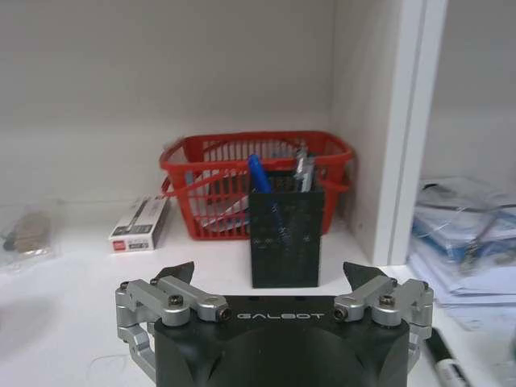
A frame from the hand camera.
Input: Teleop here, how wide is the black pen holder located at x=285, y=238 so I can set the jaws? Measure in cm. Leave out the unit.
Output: 7
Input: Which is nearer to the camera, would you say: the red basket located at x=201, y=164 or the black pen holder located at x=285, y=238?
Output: black pen holder
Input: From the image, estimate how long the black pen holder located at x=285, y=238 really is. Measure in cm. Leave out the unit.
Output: 13
